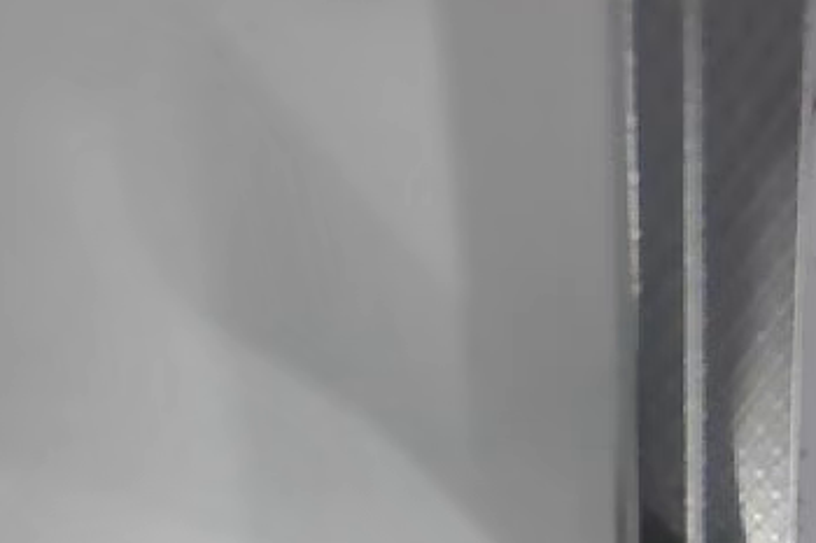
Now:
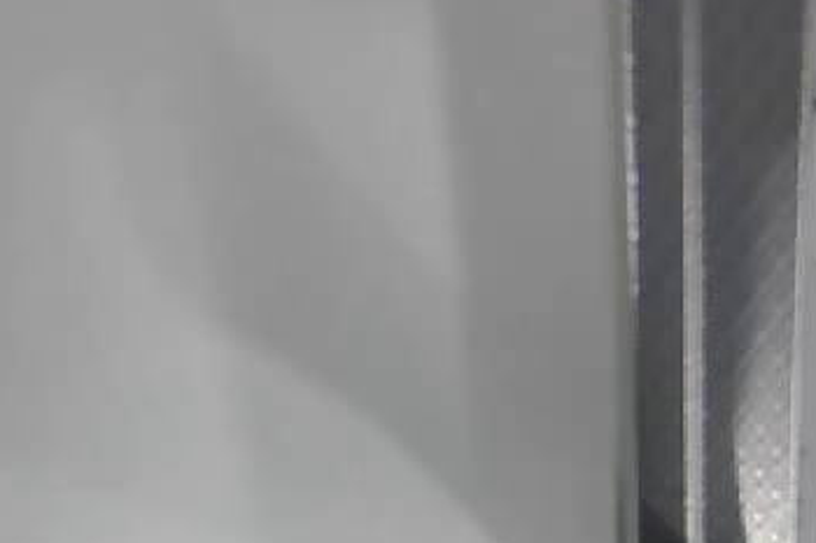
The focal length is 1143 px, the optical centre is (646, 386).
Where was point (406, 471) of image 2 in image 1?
[407, 473]
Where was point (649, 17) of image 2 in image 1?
[651, 18]
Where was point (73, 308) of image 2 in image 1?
[74, 309]
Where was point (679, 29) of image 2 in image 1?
[681, 30]
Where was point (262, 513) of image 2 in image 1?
[262, 515]
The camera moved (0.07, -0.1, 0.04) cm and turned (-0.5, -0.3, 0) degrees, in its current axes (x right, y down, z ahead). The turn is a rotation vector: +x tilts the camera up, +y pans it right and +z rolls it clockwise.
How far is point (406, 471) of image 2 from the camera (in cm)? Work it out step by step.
Match in image 1: (407, 473)
Lens distortion: small
With the camera's turn undone = (407, 473) rotated by (0.5, 0.3, 0) degrees = (413, 463)
Shift in y = 463 - 471 = -8 px, too small to triangulate
Depth by eye ≈ 13.3 cm
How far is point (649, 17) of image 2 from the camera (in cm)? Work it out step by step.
Match in image 1: (651, 18)
Lens distortion: small
With the camera's turn undone = (651, 18) rotated by (0.5, 0.3, 0) degrees = (657, 7)
Shift in y = 7 - 17 = -10 px
Pixels from centre = 7 - 386 = -379 px
Depth = (focal length × move down - pixels from centre × move ahead) / shift = (1143 × (-0.1) - (-379) × 0.04) / (-10) = (-114.3 - (-15.16)) / (-10) = -99.14 / (-10) = 9.9 cm
